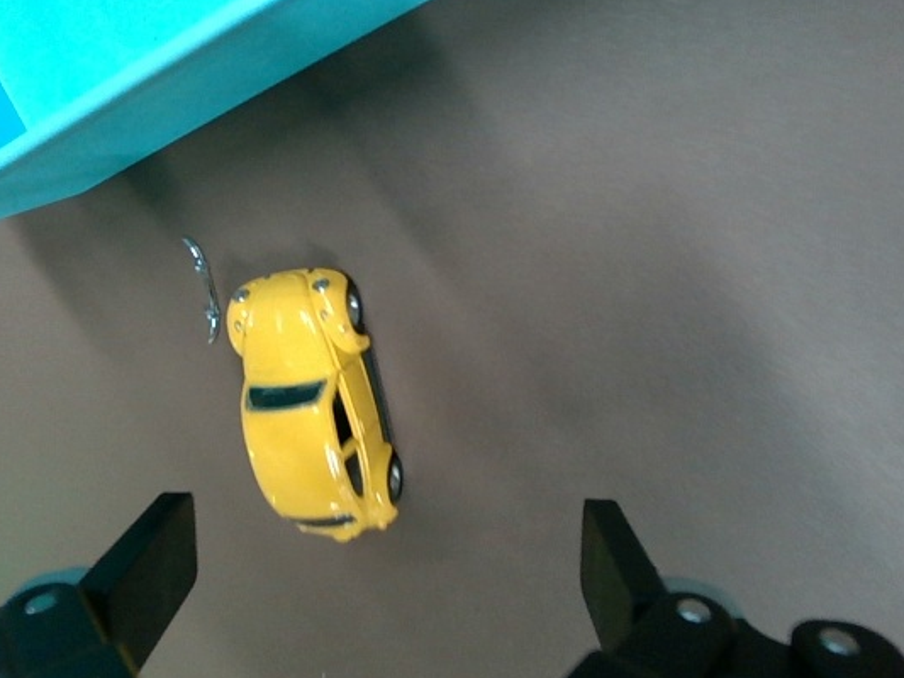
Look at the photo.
> How far in front of the end effector tip, along its axis, is the yellow beetle car near x=314, y=414?
(A) 122 mm (B) 256 mm (C) 58 mm
(C) 58 mm
> As seen by the hand camera, should the hand move up or down to line up on the yellow beetle car near x=314, y=414?
(A) up (B) down
(A) up
> L/R offset to the yellow beetle car near x=314, y=414 from the tips?
(A) left 29 mm (B) right 29 mm
(A) left 29 mm
